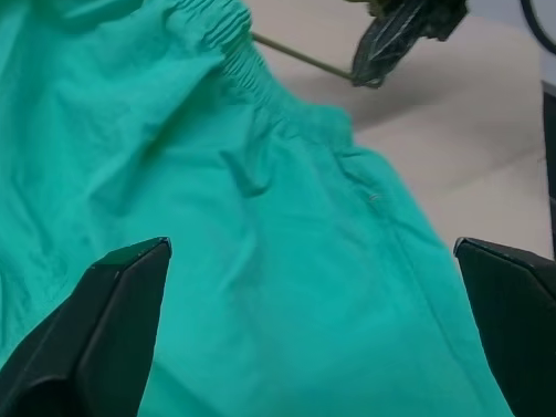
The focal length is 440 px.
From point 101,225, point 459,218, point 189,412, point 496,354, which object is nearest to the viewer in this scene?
point 496,354

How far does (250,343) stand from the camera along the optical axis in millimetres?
189

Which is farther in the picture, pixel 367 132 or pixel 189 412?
pixel 367 132

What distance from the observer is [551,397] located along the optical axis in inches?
2.72

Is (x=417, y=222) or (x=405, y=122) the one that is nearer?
(x=417, y=222)

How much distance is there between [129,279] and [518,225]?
30.2 cm

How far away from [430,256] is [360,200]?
52 millimetres

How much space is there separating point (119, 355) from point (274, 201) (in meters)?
0.183

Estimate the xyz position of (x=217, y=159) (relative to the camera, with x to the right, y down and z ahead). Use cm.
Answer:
(-3.3, -2.6, 23.5)

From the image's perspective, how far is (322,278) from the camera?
0.224m

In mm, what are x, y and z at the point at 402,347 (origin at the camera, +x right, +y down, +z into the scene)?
(59, 67, 204)

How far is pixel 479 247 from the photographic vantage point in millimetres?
95

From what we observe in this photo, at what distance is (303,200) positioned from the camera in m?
0.250

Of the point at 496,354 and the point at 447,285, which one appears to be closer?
the point at 496,354

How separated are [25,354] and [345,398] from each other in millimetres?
148

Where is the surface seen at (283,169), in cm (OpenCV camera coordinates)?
(0.3, -2.2, 25.8)

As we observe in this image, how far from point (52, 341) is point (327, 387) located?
0.142 meters

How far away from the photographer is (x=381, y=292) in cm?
22.3

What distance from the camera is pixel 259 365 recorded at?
0.593ft

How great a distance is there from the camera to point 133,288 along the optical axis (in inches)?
3.00

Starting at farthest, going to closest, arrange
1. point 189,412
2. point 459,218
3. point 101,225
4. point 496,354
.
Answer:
point 459,218 > point 101,225 > point 189,412 > point 496,354

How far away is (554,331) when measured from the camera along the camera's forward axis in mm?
69

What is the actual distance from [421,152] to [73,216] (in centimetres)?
26.0
